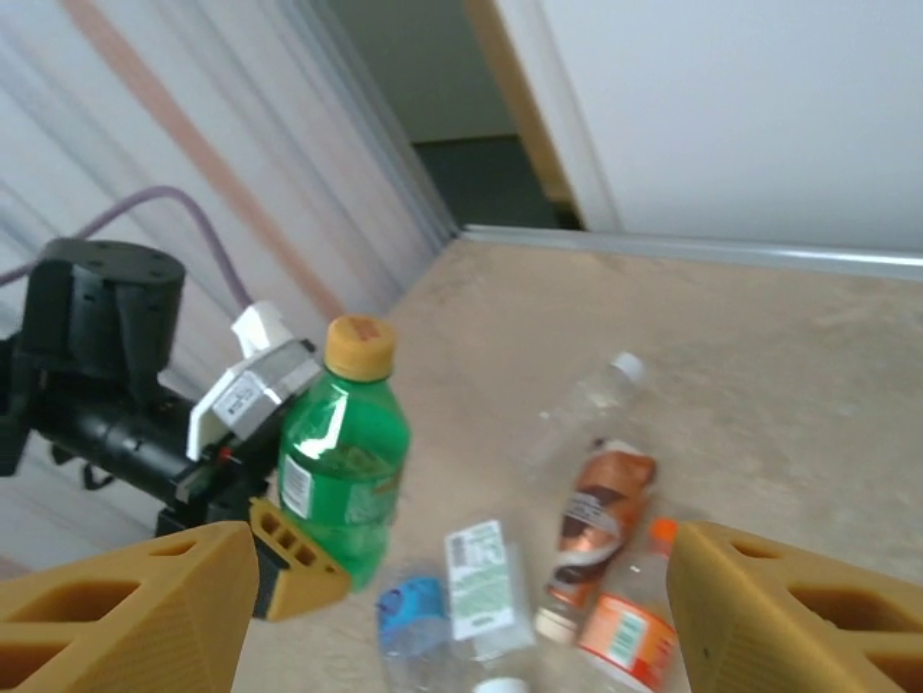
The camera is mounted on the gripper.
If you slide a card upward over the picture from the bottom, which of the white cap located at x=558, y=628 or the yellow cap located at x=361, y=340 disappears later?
the yellow cap
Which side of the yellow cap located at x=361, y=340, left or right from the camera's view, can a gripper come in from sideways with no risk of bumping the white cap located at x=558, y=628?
left
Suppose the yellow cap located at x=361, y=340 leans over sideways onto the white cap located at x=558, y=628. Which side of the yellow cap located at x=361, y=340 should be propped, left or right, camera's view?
right
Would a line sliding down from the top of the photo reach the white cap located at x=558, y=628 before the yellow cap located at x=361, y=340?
no
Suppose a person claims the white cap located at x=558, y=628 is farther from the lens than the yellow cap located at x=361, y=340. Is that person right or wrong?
right
